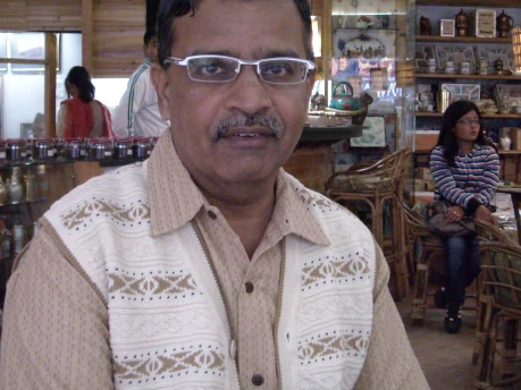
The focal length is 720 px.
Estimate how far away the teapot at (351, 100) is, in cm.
636.7
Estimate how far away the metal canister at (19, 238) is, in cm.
378.3
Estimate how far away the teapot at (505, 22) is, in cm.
850.0
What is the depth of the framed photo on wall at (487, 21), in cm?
846.9
